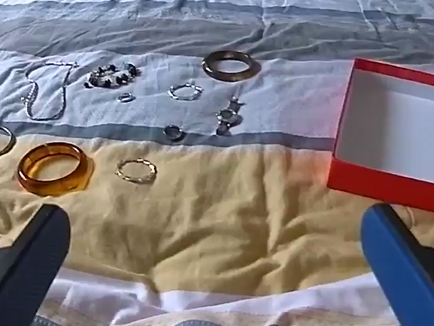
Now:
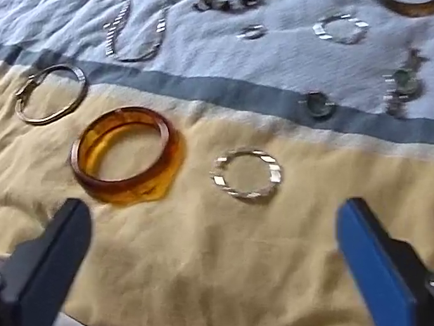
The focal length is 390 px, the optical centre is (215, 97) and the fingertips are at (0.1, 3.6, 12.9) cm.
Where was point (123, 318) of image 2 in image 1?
[73, 252]
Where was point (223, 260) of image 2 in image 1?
[130, 212]
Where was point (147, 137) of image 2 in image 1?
[66, 160]
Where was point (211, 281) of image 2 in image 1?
[125, 221]
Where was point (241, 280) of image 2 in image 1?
[143, 220]
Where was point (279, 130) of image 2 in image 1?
[151, 148]
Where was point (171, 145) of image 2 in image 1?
[83, 162]
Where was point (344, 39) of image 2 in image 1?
[187, 97]
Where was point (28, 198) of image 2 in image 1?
out of view
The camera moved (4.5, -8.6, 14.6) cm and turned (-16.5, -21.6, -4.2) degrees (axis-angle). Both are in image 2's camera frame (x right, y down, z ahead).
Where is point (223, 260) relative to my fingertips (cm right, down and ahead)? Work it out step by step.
In image 1: (130, 212)
Lens distortion: large, but it has little effect on this depth
Without the rotation = (130, 212) rotated by (16.5, 21.6, 4.2) degrees = (276, 94)
Parallax in y = 94 − 260 = -166 px
Pixels from centre = 94 − 97 = -3 px
Depth = (focal length × move down − pixels from centre × move ahead) ÷ parallax = (390 × (-8.6) − (-3) × 14.6) ÷ (-166) = (-3354 − (-43.8)) ÷ (-166) = -3310.2 ÷ (-166) = 19.9 cm
Right of the camera ≈ 0.5 cm
Down from the camera ≈ 8.9 cm
From the fingertips = (right, down, depth) − fingertips = (0.5, 8.9, 19.9) − (0.1, 3.6, 12.9) = (0.4, 5.3, 7.0) cm
Between the fingers? no
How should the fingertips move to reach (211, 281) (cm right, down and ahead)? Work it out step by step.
In image 1: (125, 221)
Lens distortion: large, but it has little effect on this depth
Without the rotation = (125, 221) rotated by (16.5, 21.6, 4.2) degrees = (271, 101)
Parallax in y = 101 − 281 = -180 px
Pixels from centre = 101 − 97 = 4 px
Depth = (focal length × move down − pixels from centre × move ahead) ÷ parallax = (390 × (-8.6) − 4 × 14.6) ÷ (-180) = (-3354 − 58.4) ÷ (-180) = -3412.4 ÷ (-180) = 19.0 cm
Right of the camera ≈ -0.2 cm
Down from the camera ≈ 9.8 cm
From the fingertips = (right, down, depth) − fingertips = (-0.2, 9.8, 19.0) − (0.1, 3.6, 12.9) = (-0.3, 6.2, 6.1) cm
Between the fingers? no
